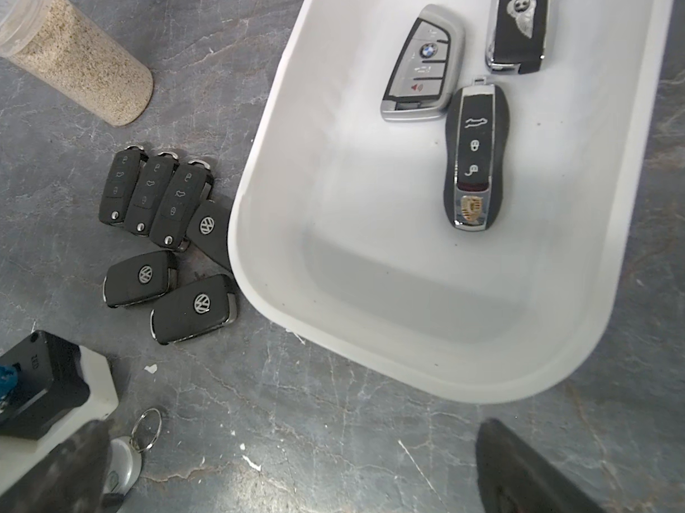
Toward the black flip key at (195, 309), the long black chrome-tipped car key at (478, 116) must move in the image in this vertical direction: down.
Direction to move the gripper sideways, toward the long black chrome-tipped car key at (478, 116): right.
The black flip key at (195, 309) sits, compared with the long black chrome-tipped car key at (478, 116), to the left in the photo.
